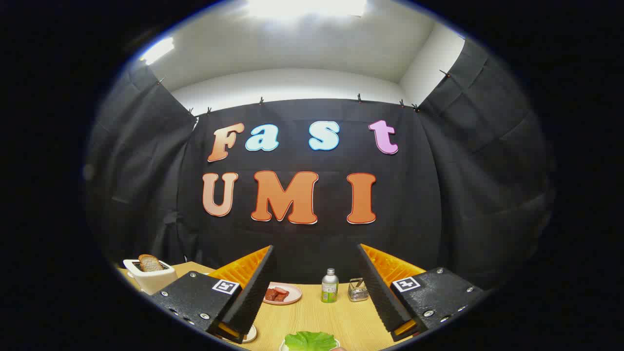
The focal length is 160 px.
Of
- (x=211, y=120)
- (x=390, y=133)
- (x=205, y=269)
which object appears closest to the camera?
(x=205, y=269)

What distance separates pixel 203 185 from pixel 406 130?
163.7 cm

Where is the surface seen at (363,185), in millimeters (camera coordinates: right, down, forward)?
(279, 28, 909)

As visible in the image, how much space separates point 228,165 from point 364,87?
7.811 feet

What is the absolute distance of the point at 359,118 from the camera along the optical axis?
3.750ft

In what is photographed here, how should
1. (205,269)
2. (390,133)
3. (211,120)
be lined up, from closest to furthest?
(205,269) < (390,133) < (211,120)

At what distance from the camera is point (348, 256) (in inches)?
30.12

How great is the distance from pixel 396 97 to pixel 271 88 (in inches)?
78.40

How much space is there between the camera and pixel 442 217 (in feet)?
2.492

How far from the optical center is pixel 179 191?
95.2cm

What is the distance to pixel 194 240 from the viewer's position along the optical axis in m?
0.872

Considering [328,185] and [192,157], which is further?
[192,157]

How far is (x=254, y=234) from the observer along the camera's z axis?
32.95 inches

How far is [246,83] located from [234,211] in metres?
2.419

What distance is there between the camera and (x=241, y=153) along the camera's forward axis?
1.039 metres

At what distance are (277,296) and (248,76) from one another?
10.635 ft

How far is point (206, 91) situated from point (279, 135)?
2413 mm

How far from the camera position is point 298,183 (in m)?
0.912

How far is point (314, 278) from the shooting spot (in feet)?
2.386

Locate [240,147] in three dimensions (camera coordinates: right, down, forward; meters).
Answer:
(-0.555, -0.285, 1.062)

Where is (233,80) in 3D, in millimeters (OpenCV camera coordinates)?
(-1474, -2062, 2000)

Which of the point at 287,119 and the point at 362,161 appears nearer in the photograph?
the point at 362,161
